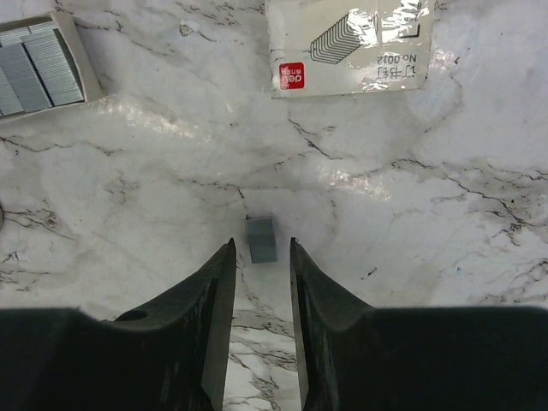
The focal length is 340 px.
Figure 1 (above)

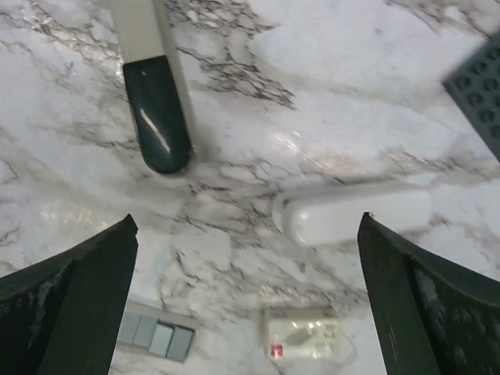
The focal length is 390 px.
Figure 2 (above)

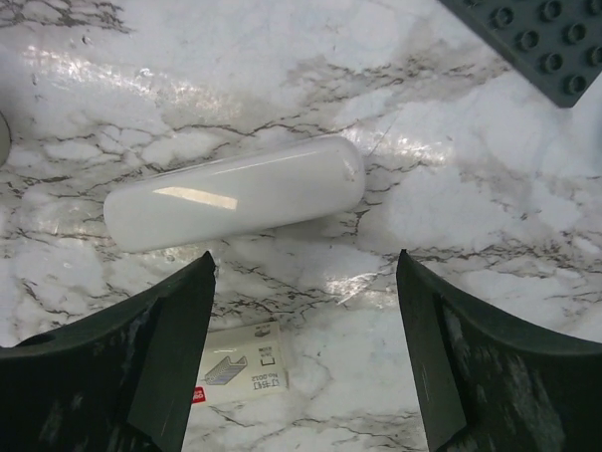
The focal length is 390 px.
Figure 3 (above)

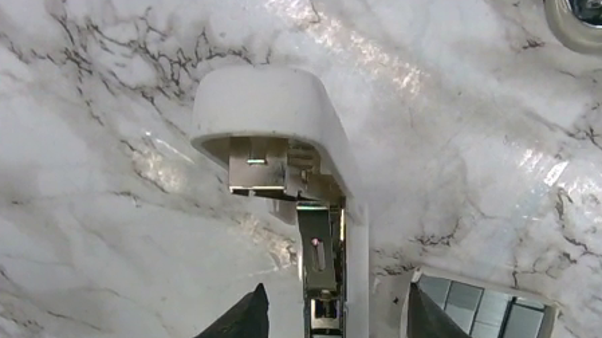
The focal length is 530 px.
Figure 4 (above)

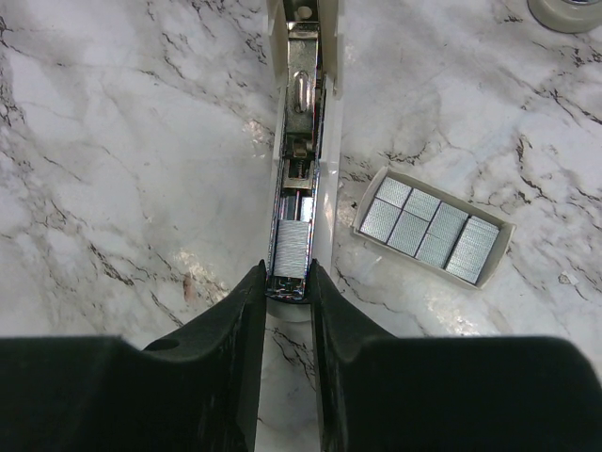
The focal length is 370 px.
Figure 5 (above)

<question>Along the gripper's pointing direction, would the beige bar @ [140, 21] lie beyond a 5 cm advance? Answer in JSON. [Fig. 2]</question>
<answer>{"result": true}</answer>
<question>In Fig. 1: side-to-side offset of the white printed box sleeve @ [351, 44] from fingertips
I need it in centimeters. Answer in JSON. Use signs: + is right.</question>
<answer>{"right_cm": 3}</answer>
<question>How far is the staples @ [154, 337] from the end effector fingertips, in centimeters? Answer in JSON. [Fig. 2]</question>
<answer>{"result_cm": 17}</answer>
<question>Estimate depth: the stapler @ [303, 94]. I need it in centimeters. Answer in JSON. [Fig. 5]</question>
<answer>{"result_cm": 13}</answer>
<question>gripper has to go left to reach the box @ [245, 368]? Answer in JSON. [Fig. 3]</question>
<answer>{"result": true}</answer>
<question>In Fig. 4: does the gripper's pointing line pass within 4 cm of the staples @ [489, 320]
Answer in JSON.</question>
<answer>{"result": false}</answer>
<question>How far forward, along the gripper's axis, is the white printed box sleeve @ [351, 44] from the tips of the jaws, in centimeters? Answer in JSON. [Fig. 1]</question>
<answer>{"result_cm": 3}</answer>
